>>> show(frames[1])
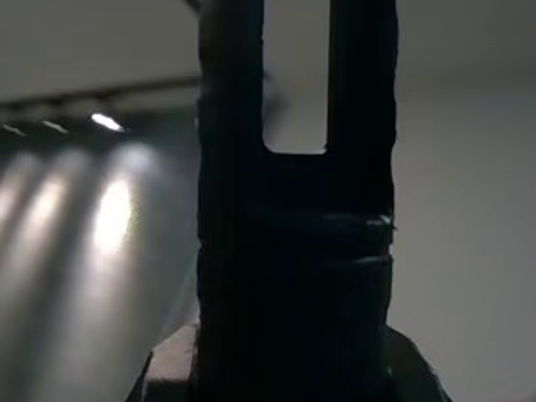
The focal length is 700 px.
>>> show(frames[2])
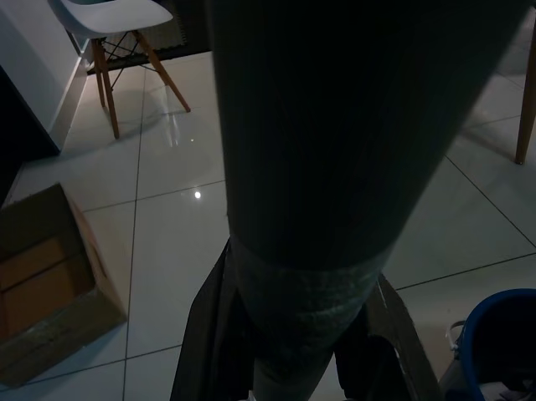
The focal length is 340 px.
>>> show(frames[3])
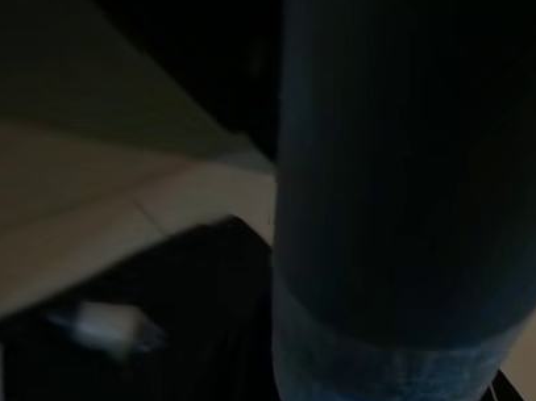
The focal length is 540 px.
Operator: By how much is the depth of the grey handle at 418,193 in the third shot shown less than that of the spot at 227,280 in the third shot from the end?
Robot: 3.0 cm.
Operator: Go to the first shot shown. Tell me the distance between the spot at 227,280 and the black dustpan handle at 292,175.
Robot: 1.3 cm.
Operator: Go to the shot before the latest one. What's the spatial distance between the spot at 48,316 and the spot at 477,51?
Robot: 86.1 cm.
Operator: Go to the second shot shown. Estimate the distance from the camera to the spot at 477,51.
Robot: 4.2 cm.
